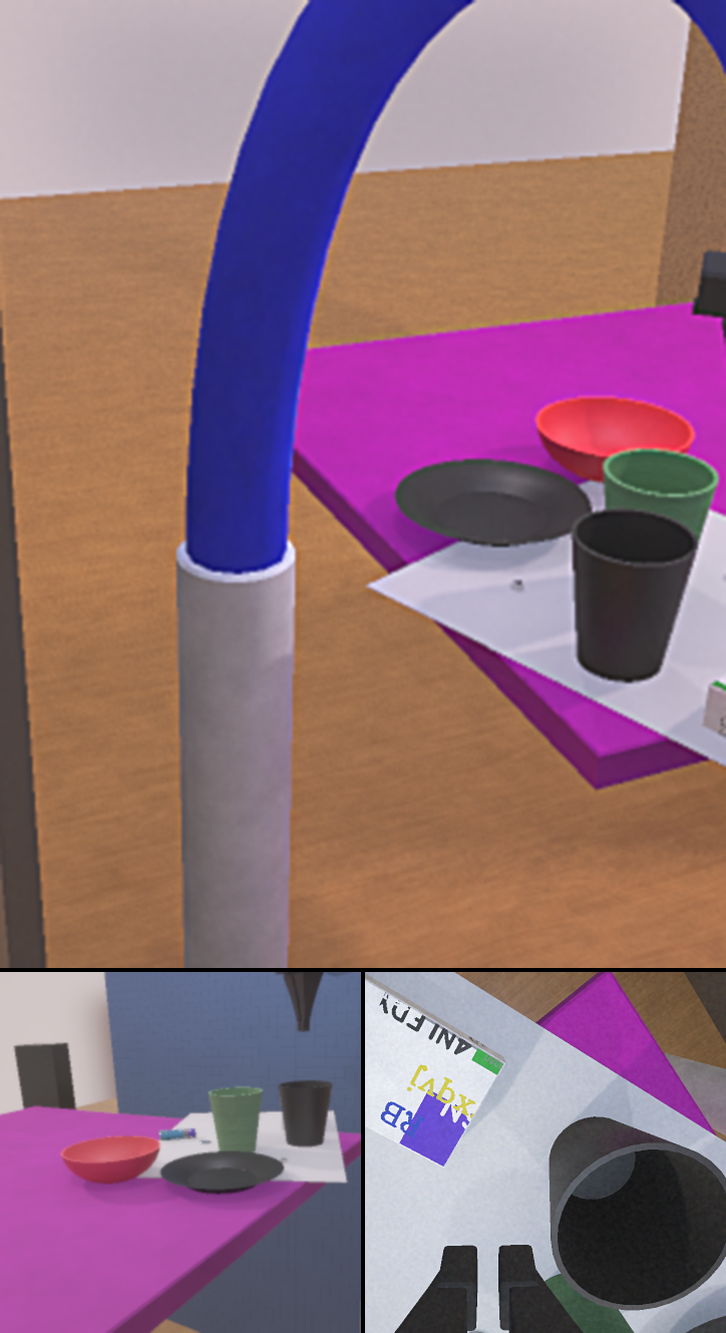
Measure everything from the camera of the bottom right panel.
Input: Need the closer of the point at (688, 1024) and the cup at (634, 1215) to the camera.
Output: the cup at (634, 1215)
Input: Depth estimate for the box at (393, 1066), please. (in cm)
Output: 22 centimeters
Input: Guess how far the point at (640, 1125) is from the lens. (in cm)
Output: 29 centimeters
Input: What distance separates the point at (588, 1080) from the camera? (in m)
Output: 0.27 meters
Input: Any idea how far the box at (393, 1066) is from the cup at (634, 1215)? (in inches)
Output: 7 inches
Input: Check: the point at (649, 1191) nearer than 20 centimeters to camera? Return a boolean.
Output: false
